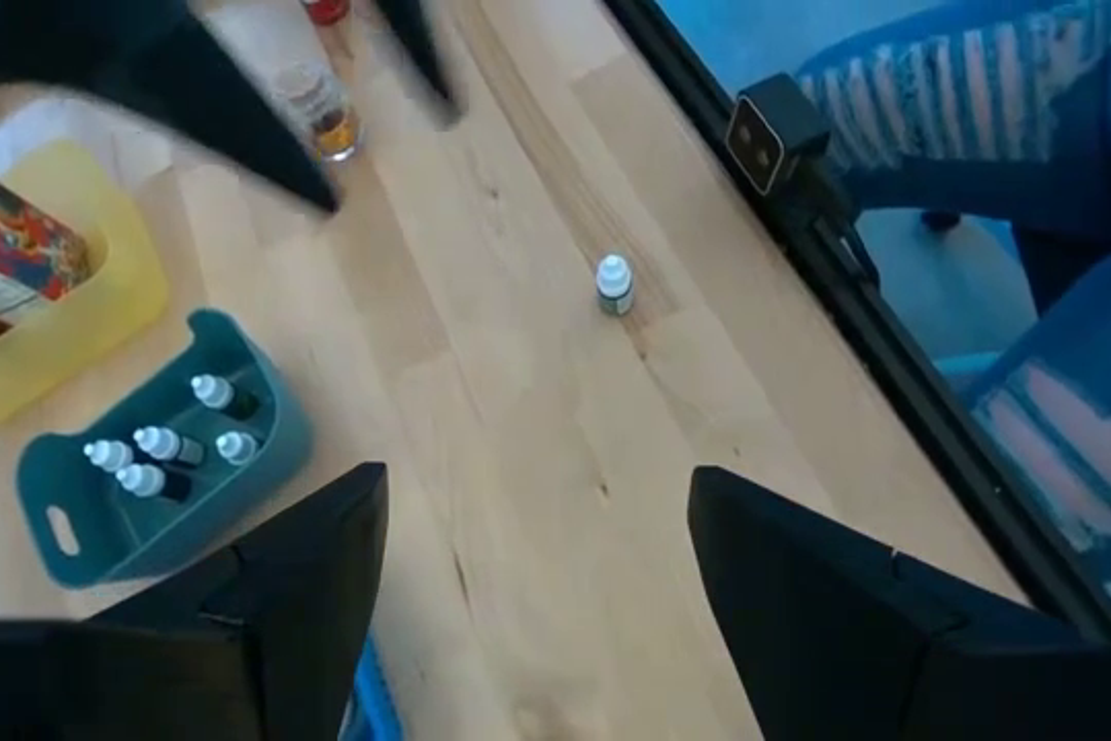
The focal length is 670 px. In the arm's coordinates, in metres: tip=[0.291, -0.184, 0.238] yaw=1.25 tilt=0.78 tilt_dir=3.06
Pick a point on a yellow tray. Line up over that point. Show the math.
Yellow tray: at (60, 340)
Spot straight below the gripper: (610, 603)
Offset right in the image ≈ -0.331 m
Offset up in the image ≈ 0.162 m
Image right, in the arm's axes = (cos(yaw), sin(yaw)) = (cos(1.25), sin(1.25)) = (0.315, 0.949)
Image up, in the arm's axes = (-sin(yaw), cos(yaw)) = (-0.949, 0.315)
Move = offset right · image right + offset up · image up = -0.331 · (0.315, 0.949) + 0.162 · (-0.949, 0.315) = (-0.258, -0.263) m
New position = tip + move = (0.291, -0.184) + (-0.258, -0.263) = (0.033, -0.447) m
Distance to move = √((-0.258)² + (-0.263)²) = 0.368 m
Lined up to begin with (within 0.02 m)? 0.368 ≥ 0.02, so no
